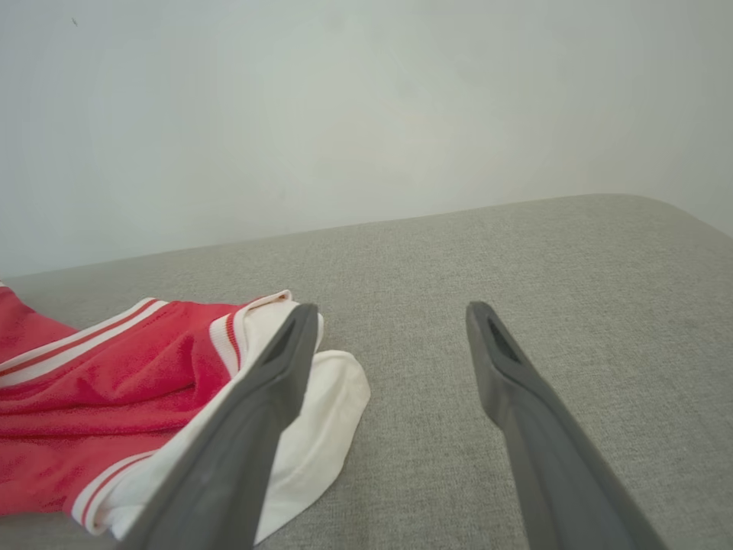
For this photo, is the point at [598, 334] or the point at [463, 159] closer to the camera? the point at [598, 334]
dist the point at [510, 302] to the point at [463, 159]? roughly 30.7 centimeters
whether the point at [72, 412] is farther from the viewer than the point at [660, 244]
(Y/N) N
